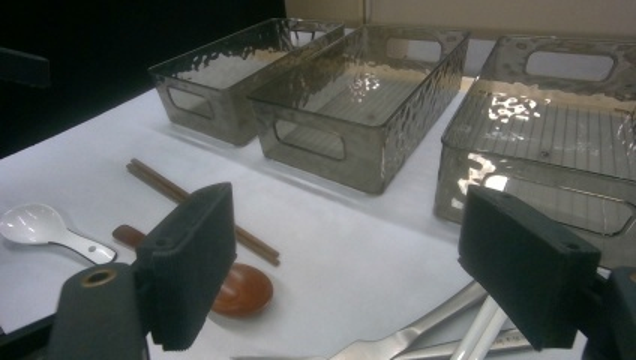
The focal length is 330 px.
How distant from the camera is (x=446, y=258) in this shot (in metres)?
0.25

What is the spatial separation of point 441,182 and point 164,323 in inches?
9.23

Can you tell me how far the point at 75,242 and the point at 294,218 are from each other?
0.20m

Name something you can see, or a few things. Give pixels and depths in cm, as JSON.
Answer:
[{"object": "wooden spoon", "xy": [245, 288], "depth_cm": 22.6}]

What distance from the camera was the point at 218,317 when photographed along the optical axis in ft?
0.76

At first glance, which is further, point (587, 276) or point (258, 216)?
point (258, 216)

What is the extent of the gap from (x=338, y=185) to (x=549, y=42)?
0.31 meters

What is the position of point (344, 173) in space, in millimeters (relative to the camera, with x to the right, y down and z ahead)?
(26, -7, 313)

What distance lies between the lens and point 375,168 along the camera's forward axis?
0.940 ft

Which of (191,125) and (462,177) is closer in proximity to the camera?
(462,177)

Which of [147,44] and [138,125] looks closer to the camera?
[138,125]

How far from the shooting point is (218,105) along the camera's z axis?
0.37m

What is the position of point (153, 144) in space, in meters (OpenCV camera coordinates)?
(-0.216, -0.047, 0.429)

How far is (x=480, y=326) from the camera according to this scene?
0.20 meters

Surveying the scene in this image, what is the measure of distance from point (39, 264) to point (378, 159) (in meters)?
0.31

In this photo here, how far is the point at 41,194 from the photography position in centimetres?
36.7

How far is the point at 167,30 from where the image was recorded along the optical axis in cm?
66.5

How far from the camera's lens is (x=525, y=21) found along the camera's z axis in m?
0.51
